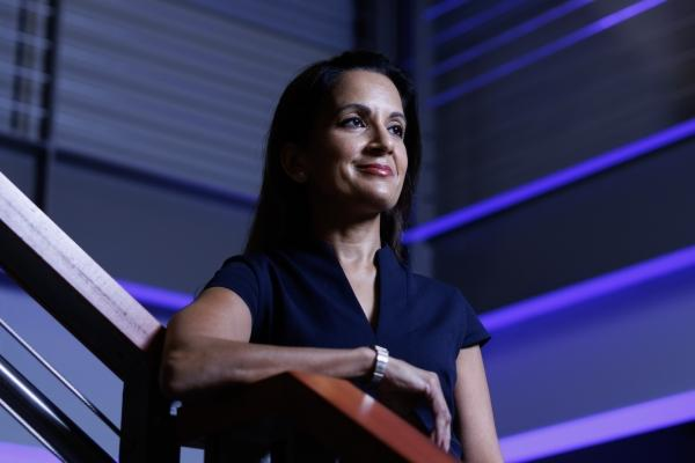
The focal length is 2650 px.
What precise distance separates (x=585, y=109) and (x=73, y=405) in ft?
7.20

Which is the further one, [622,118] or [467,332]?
[622,118]

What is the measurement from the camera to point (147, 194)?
827cm

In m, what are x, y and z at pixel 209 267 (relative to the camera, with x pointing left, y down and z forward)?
(0.44, 0.11, 8.42)

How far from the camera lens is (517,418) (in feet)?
27.0

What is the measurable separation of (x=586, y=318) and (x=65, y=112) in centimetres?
170

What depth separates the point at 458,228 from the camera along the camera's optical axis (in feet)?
29.7

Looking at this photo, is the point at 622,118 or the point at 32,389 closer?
the point at 32,389

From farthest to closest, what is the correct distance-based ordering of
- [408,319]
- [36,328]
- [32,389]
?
[36,328]
[408,319]
[32,389]

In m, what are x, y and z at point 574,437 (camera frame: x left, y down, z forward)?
(-0.66, 0.60, 7.68)

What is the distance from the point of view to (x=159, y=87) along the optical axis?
8.55 meters

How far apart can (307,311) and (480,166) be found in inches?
222

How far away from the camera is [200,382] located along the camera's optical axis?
106 inches

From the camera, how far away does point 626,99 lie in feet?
26.8

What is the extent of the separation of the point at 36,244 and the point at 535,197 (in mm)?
5929

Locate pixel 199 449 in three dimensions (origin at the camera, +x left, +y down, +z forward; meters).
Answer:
(0.15, 0.23, 2.77)

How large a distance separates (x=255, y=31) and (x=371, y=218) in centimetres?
537

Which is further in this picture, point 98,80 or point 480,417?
point 98,80

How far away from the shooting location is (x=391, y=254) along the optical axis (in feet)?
12.5

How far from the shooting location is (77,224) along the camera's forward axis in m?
7.86

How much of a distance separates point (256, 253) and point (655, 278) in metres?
4.28

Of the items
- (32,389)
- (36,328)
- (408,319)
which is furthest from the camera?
(36,328)

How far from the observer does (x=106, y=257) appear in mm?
7910
